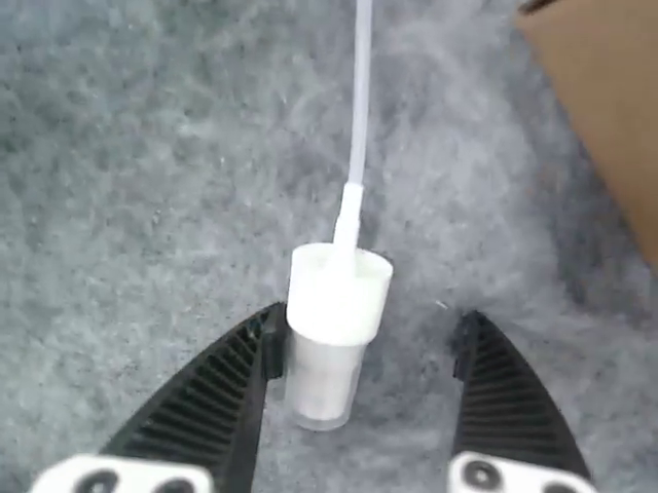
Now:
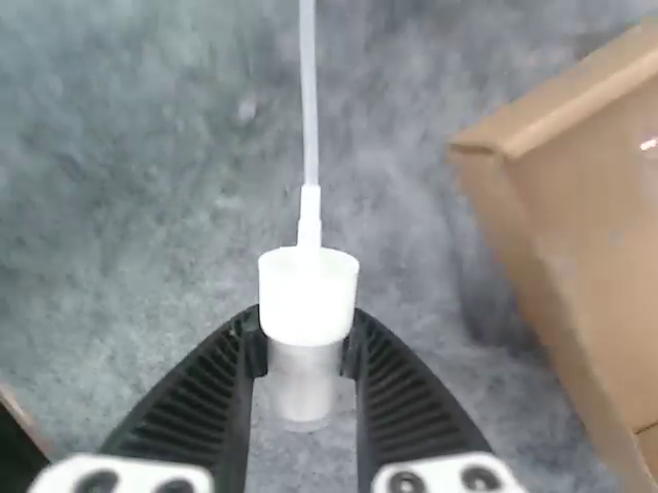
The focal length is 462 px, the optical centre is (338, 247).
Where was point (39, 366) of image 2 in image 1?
out of view
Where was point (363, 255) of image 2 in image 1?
[401, 195]
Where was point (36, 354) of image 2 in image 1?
out of view
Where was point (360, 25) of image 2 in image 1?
out of view
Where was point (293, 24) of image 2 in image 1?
out of view
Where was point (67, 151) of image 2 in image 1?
out of view
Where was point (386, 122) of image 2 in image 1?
out of view
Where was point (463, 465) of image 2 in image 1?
on the gripper
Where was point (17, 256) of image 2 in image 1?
out of view
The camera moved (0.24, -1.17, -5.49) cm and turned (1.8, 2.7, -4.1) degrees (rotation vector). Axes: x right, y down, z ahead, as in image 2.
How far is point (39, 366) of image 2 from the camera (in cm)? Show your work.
Match in image 1: out of view, so can't triangulate
Estimated depth ≈ 17.7 cm
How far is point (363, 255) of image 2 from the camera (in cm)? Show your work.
Match in image 1: (401, 195)
Lens distortion: small
Corrected for the turn = (401, 195) rotated by (-1.8, -2.7, 4.1) degrees = (382, 214)
Parallax in y = 214 - 255 = -41 px
Pixels from centre = 214 - 247 = -33 px
Depth = (focal length · move down - pixels from centre · move ahead) / parallax = (462 · (-1.17) - (-33) · (-5.49)) / (-41) = (-540.54 - 181.17) / (-41) = -721.71 / (-41) = 17.6 cm
